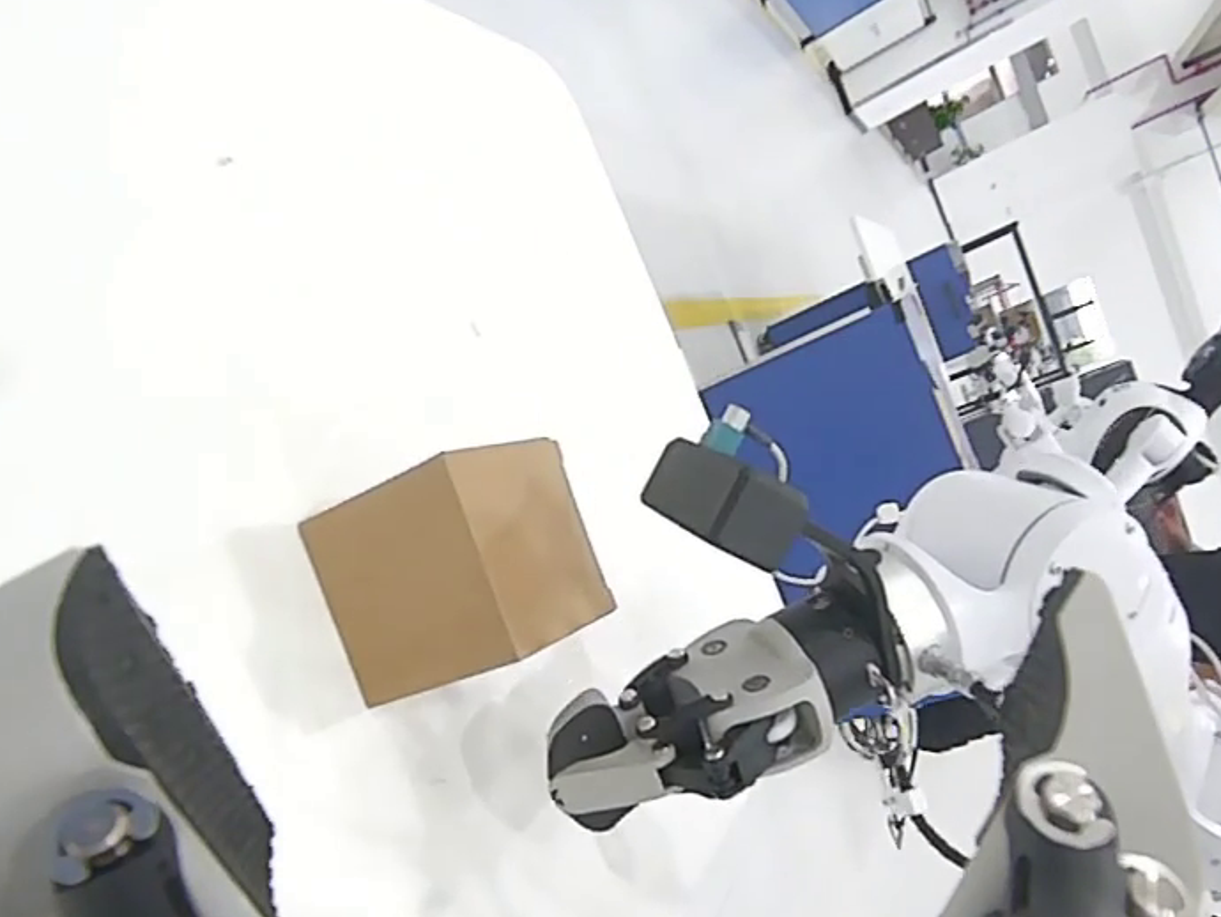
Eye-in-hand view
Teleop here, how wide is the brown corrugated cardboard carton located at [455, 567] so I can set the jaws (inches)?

Around 4.3 inches.

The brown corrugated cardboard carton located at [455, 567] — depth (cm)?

Around 32.1 centimetres.

